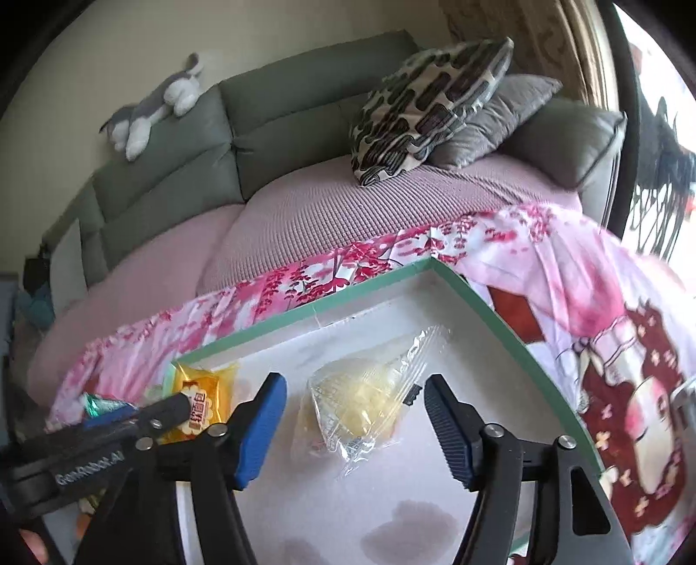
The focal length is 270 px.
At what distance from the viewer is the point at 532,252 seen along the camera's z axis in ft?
0.819

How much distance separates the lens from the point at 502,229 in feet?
0.944

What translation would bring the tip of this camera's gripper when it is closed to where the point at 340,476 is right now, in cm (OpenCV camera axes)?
(-0.9, 7.4, 2.0)

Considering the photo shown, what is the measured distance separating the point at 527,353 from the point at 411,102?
448mm

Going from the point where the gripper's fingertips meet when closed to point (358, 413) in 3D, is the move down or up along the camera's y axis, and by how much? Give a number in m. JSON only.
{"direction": "down", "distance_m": 0.027}

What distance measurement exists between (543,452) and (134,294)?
73.0cm

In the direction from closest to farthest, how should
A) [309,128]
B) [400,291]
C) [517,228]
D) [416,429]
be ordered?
1. [416,429]
2. [400,291]
3. [517,228]
4. [309,128]

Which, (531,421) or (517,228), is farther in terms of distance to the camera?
(517,228)

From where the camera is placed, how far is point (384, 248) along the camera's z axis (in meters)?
0.319

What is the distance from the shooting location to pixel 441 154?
42.4 centimetres

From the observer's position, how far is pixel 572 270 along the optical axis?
0.700ft

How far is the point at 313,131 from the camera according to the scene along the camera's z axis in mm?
717

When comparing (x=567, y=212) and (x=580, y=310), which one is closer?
(x=580, y=310)

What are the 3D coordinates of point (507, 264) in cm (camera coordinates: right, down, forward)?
(16.5, -4.5, 24.9)

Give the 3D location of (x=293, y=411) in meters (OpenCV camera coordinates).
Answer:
(-0.046, 0.081, 0.194)

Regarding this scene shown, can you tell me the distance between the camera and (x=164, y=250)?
63.3 centimetres

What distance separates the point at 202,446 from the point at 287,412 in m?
0.135

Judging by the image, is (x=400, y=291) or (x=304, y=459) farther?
(x=400, y=291)

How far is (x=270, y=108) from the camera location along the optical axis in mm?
717

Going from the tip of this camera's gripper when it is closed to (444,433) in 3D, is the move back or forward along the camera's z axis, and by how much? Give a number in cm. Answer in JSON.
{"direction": "back", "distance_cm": 3.8}

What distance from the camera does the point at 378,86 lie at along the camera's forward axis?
449 mm

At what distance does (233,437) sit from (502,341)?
0.585 feet

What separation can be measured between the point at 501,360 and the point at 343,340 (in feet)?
0.435

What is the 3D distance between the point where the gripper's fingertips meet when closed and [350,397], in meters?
0.028

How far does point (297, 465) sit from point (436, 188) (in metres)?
0.424

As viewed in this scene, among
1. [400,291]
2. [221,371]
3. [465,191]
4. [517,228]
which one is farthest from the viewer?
[465,191]

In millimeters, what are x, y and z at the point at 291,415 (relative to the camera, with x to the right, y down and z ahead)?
(-47, 84, 192)
